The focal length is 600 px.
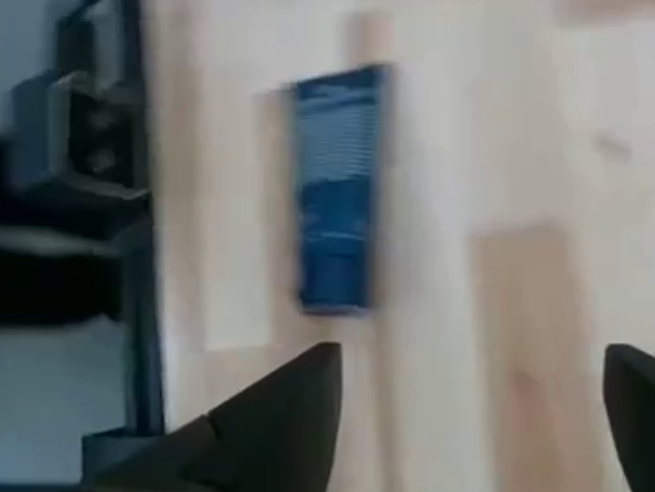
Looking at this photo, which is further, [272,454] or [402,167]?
[402,167]

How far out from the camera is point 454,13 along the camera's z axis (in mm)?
228

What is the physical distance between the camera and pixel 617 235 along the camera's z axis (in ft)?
0.643

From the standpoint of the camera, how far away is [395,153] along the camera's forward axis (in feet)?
0.760

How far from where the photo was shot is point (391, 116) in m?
0.234

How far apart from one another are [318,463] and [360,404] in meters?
0.140

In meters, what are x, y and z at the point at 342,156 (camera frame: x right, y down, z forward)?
(0.006, -0.033, 0.225)

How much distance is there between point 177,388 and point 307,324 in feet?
0.214

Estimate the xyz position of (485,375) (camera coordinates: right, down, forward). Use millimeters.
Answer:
(57, 47, 209)

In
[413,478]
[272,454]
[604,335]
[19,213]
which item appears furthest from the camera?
[19,213]

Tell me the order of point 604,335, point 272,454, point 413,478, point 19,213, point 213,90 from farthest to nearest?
point 19,213
point 213,90
point 413,478
point 604,335
point 272,454

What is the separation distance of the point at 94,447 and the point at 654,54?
27.4 centimetres

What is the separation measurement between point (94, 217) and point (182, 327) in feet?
0.205

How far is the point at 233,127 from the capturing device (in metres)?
0.261

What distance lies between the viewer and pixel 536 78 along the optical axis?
21.3cm

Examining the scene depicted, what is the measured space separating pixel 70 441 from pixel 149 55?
0.573 ft

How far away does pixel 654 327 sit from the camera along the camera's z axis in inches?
7.39

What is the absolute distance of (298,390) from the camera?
83 mm

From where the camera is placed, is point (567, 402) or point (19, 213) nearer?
point (567, 402)

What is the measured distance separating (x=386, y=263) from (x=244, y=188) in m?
0.070

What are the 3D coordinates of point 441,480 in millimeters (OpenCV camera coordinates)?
(42, 86, 211)

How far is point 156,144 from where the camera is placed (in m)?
0.275
